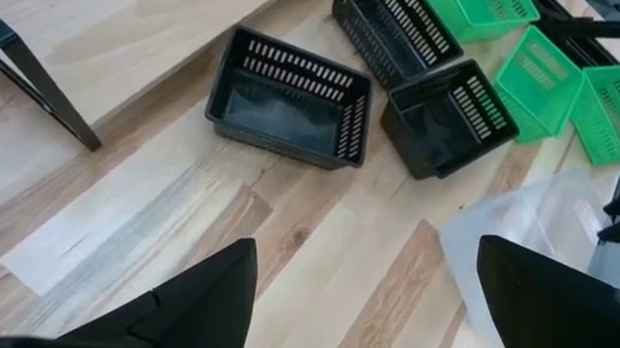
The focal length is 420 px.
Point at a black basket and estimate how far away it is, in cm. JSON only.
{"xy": [288, 94], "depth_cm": 47.4}
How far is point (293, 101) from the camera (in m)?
0.473
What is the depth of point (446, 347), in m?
0.439
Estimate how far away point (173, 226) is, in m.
0.378
